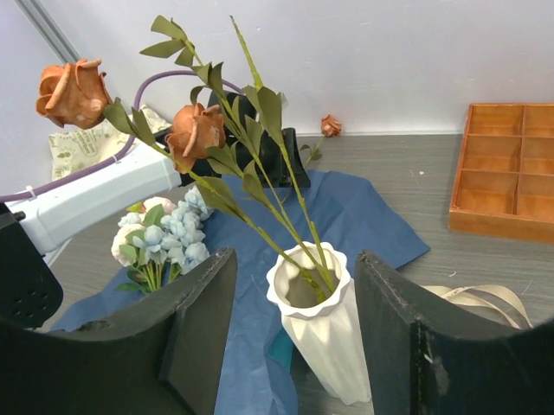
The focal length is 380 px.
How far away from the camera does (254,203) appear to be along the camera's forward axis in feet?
2.386

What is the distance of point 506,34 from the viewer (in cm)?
55.7

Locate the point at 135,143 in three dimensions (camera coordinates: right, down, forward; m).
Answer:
(-0.175, -0.080, 0.477)

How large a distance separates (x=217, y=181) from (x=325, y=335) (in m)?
0.154

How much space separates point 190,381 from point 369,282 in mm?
58

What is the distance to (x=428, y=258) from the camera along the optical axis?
0.539 m

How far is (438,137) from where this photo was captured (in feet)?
2.276

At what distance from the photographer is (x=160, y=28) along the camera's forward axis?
287 mm

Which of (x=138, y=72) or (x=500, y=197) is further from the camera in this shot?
(x=138, y=72)

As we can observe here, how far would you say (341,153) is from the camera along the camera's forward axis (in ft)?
2.456

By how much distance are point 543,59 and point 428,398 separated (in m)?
0.692

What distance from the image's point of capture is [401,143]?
0.716 m

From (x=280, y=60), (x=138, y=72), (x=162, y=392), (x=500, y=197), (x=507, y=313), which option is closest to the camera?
(x=162, y=392)

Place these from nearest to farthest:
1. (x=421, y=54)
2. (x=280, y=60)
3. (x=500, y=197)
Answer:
(x=500, y=197)
(x=421, y=54)
(x=280, y=60)

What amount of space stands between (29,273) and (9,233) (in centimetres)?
4.9

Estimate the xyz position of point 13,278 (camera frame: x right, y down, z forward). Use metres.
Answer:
(-0.262, 0.071, 0.386)

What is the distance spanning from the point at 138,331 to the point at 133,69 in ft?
3.038

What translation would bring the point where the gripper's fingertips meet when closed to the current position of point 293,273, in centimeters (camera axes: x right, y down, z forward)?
(0.8, 3.9, 18.5)

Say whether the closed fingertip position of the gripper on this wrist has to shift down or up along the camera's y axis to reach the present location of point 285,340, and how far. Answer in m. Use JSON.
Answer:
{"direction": "down", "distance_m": 0.132}

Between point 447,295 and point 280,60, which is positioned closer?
point 447,295

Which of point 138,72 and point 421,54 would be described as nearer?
point 421,54

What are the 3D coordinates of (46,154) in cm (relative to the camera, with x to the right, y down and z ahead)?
(-51.8, -12.0, 87.2)

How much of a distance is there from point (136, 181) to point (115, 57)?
21.82 inches

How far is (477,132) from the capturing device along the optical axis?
2.116 ft

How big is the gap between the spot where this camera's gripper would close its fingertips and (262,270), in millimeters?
476

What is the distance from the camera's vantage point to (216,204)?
28.8cm

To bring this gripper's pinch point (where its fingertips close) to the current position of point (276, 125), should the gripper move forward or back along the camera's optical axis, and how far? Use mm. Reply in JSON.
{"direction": "forward", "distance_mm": 113}
